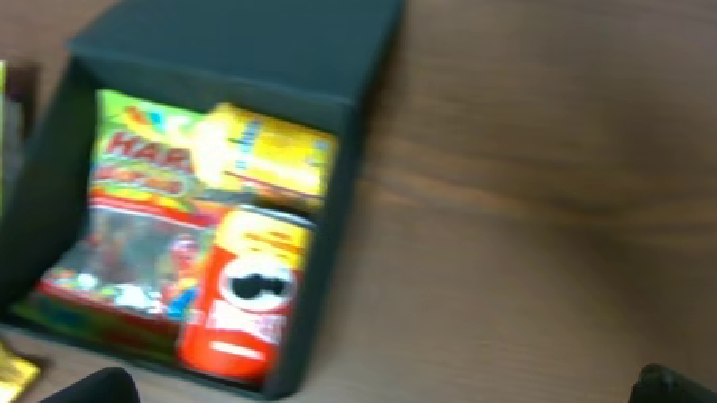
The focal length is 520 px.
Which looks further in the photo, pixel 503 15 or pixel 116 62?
pixel 503 15

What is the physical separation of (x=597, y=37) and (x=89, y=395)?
43.7 cm

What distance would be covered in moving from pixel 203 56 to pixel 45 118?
10.8 centimetres

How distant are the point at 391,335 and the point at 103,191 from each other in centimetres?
22.4

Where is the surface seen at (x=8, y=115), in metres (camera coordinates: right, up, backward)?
(-0.269, 0.066, -0.405)

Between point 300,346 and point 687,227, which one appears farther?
point 687,227

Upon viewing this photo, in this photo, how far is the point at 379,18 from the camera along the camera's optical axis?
417 millimetres

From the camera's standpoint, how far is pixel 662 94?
39.1cm

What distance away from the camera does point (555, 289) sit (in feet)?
1.161

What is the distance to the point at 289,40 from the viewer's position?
0.382 meters

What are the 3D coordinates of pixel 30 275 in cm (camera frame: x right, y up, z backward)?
(-22.1, -5.0, -35.2)

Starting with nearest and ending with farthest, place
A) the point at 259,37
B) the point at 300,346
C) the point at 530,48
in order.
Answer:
the point at 300,346 → the point at 259,37 → the point at 530,48

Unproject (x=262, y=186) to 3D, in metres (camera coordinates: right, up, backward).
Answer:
(-0.062, 0.010, -0.337)

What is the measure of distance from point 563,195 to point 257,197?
0.219 m

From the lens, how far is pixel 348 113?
326 millimetres

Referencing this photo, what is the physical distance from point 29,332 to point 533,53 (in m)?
0.406

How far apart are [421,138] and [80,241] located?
25.7 centimetres

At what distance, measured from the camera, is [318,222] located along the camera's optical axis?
30.8cm

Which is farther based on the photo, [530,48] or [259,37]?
[530,48]

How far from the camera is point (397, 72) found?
0.417 m

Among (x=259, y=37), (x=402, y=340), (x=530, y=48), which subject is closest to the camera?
(x=402, y=340)

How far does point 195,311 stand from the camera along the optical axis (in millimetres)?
305

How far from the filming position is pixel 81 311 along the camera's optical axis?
13.34 inches
